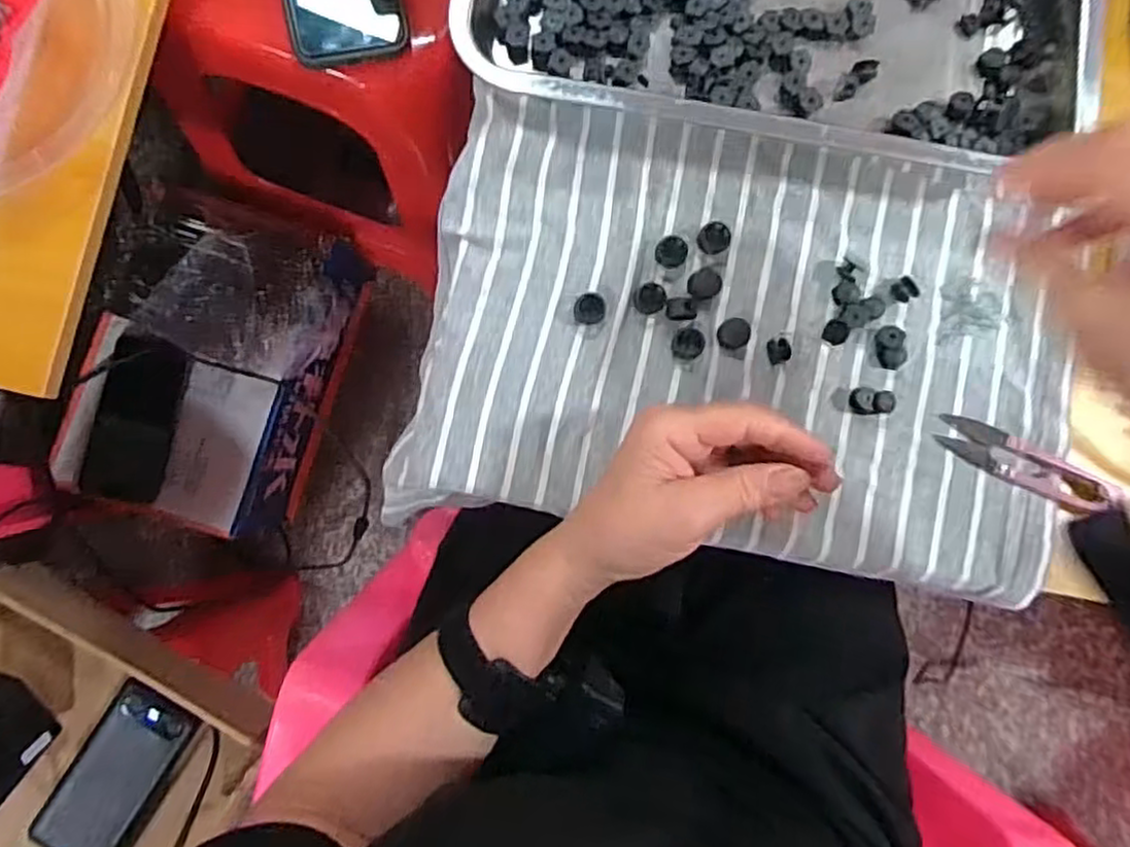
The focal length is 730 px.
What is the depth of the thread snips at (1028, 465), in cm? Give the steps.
Edges: (940, 417), (1119, 505)
Real size: about 11.1 cm
Apparent size = sqrt((1119 - 940)^2 + (505 - 417)^2) = 199 px
Depth = focal length * real size / apparent size = 730 * 11.1 / 199 = 40.7 cm
